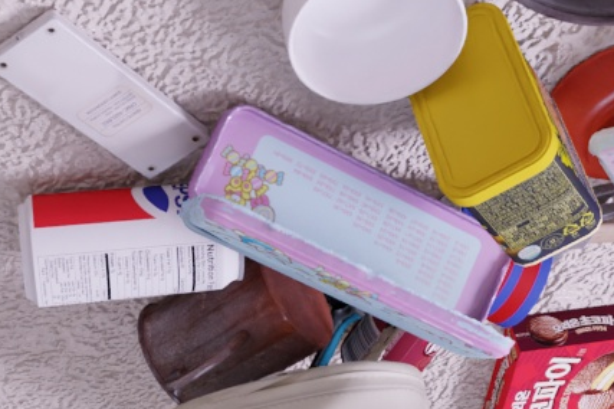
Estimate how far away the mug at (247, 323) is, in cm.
90.3
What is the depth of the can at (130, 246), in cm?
83.9
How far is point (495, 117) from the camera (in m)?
0.778
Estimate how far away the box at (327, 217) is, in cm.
80.9
